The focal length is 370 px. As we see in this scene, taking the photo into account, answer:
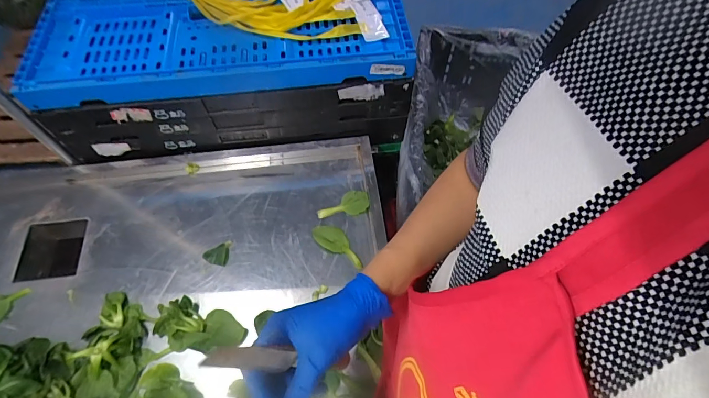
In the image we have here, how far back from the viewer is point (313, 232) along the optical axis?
603 millimetres

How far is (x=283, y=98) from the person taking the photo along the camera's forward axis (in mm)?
579

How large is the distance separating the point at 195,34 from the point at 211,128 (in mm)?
146

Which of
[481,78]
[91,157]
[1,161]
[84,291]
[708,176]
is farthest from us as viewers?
[1,161]

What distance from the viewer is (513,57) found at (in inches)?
33.08

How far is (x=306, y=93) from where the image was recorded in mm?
575

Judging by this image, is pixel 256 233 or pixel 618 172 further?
pixel 256 233

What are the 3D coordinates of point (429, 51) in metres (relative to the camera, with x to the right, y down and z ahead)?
(0.161, -0.317, 0.791)

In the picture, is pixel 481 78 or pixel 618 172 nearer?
pixel 618 172

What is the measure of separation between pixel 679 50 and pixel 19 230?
82.7 cm

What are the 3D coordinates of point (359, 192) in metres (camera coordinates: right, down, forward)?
(0.008, -0.010, 0.622)

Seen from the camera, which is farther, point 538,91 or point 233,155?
point 233,155

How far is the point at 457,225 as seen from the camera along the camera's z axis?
382 mm

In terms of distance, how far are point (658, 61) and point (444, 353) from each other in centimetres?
21.2

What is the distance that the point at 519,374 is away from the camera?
0.20 meters

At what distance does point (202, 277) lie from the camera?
576 millimetres

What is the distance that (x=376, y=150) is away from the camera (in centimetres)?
72.4

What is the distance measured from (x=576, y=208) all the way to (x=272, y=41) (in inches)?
19.94

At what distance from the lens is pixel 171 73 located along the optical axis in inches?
20.87

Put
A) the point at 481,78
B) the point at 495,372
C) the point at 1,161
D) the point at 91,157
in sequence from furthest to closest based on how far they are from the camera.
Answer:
the point at 1,161 > the point at 481,78 > the point at 91,157 > the point at 495,372

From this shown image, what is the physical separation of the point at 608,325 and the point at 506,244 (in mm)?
64

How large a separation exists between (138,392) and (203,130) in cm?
39.2

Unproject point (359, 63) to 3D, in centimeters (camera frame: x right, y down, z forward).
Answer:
(0.7, -19.9, 54.0)
